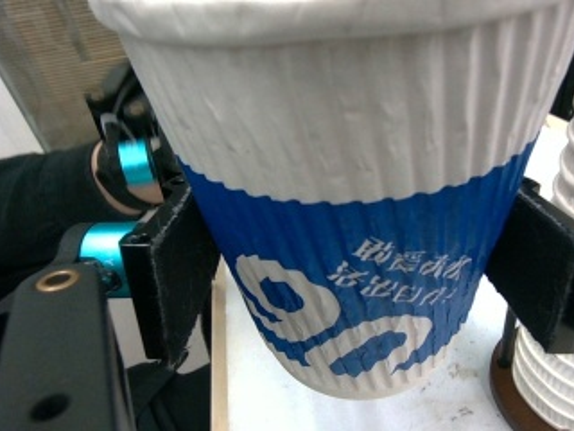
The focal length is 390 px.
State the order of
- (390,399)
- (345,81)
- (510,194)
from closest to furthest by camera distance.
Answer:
1. (345,81)
2. (510,194)
3. (390,399)

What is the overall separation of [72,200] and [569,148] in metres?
0.33

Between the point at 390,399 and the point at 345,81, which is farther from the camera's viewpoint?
the point at 390,399

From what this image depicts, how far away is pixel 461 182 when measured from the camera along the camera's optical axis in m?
0.06

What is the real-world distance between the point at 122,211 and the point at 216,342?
5.44 inches

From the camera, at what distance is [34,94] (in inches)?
88.81

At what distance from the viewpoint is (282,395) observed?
0.29 meters

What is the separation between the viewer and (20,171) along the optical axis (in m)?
0.33

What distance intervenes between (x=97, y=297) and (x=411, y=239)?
52 millimetres

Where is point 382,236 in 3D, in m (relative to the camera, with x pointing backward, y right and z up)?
(-0.065, 0.016, -0.003)

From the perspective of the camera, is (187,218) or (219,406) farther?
(219,406)

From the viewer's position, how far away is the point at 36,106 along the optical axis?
90.04 inches

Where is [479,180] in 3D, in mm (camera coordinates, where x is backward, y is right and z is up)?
(-61, 31, 6)

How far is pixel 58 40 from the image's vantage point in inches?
85.74

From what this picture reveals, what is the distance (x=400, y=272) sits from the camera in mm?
70

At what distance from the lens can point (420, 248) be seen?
6.7cm

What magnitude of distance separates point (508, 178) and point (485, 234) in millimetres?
13

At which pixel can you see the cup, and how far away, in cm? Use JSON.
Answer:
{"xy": [339, 135], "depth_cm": 5.3}
